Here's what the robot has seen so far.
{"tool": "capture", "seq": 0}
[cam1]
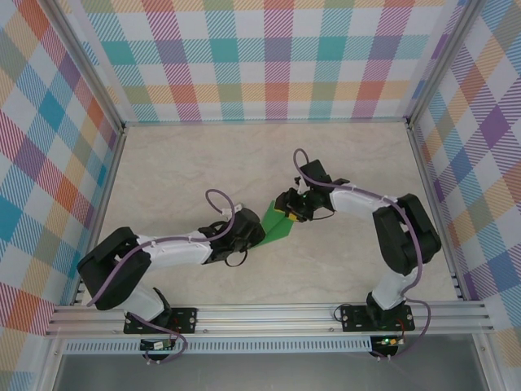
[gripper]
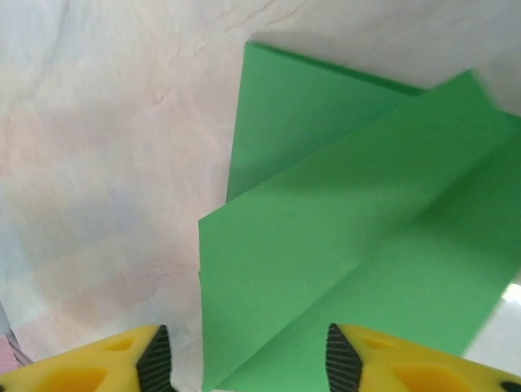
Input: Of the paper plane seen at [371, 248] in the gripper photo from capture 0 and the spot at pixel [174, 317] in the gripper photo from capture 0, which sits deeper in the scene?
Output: The spot at pixel [174, 317] in the gripper photo from capture 0.
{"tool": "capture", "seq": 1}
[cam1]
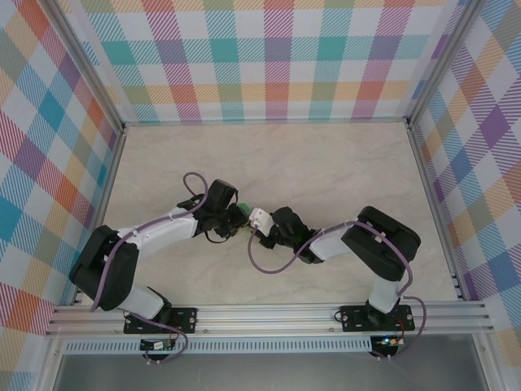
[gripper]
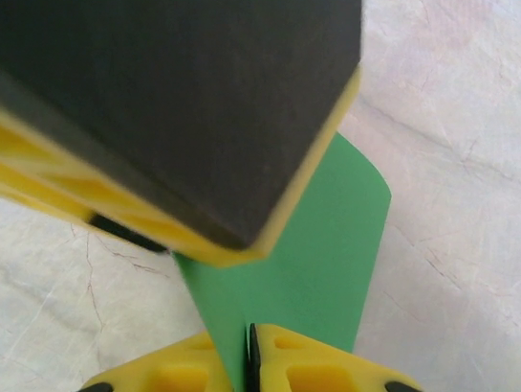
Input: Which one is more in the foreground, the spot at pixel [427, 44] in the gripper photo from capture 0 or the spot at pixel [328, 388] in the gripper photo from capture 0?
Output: The spot at pixel [427, 44] in the gripper photo from capture 0.
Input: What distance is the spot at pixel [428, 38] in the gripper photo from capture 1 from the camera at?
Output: 10 in.
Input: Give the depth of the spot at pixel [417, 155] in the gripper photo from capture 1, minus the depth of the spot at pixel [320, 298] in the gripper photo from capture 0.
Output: 2 in.
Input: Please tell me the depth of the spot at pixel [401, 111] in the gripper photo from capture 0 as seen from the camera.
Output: 4 in.
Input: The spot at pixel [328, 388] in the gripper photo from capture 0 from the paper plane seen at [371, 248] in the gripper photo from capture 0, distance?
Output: 3 in.
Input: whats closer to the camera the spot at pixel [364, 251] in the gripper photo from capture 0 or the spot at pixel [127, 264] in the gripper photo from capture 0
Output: The spot at pixel [364, 251] in the gripper photo from capture 0.
